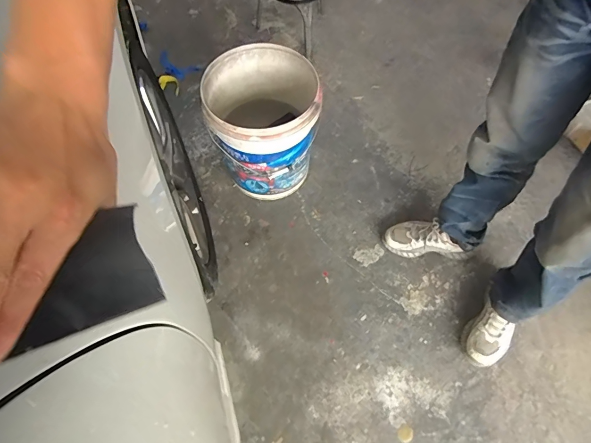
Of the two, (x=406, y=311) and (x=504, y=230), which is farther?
(x=504, y=230)

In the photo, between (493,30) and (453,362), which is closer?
(453,362)

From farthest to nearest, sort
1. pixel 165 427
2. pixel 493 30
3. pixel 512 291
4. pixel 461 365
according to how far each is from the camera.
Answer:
pixel 493 30 → pixel 461 365 → pixel 512 291 → pixel 165 427

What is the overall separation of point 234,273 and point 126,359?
798 millimetres

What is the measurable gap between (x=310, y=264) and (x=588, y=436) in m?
0.792

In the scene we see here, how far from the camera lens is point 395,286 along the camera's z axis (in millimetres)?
1053

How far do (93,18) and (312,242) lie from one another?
920 mm

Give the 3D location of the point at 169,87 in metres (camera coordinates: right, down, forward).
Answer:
(-0.469, -0.497, 1.363)

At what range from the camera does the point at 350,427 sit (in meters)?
0.897

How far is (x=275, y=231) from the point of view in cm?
112.2

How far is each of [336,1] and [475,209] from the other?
3.795 ft

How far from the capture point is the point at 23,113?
0.211 metres

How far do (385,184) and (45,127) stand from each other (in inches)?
42.56

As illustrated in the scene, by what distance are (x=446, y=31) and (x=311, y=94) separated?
2.916 ft

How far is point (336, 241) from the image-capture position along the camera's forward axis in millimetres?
1111

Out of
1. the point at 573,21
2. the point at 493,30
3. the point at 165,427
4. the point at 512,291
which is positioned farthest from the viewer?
the point at 493,30

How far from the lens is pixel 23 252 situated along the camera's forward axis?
0.193 m

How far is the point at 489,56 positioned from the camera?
4.585 feet

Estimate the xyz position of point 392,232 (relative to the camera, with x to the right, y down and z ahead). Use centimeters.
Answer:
(28.1, 3.1, 106.9)

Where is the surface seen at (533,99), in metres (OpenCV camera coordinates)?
(0.396, -0.203, 0.614)

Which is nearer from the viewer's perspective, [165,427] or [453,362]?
[165,427]

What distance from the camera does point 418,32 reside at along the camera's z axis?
1.537 meters

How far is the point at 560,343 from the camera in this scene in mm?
985
